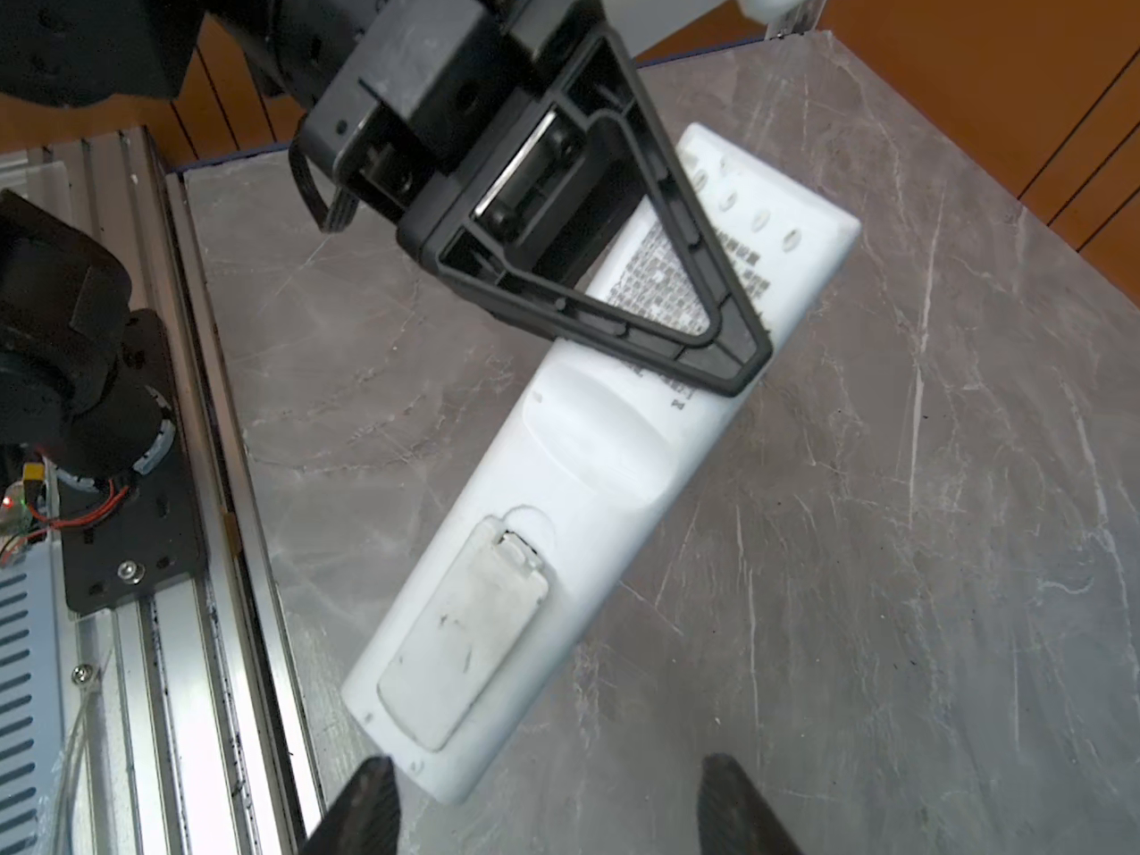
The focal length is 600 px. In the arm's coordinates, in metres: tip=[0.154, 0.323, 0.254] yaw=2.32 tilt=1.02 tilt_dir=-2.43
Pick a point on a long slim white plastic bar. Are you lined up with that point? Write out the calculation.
Long slim white plastic bar: at (606, 438)
Where the gripper would land if lowered vertically: (526, 819)
Gap right in the picture ~ 0.015 m
Gap up in the picture ~ 0.075 m
Picture right, in the arm's axes = (cos(yaw), sin(yaw)) = (cos(2.32), sin(2.32)) = (-0.681, 0.732)
Picture up, in the arm's axes = (-sin(yaw), cos(yaw)) = (-0.732, -0.681)
Move = gap right * picture right + gap up * picture up = 0.015 * (-0.681, 0.732) + 0.075 * (-0.732, -0.681) = (-0.065, -0.040) m
Goal = tip + move = (0.154, 0.323) + (-0.065, -0.040) = (0.089, 0.283) m
Distance to move = sqrt((-0.065)**2 + (-0.040)**2) = 0.076 m
Lined up (within 0.02 m)? 0.076 >= 0.02, so no
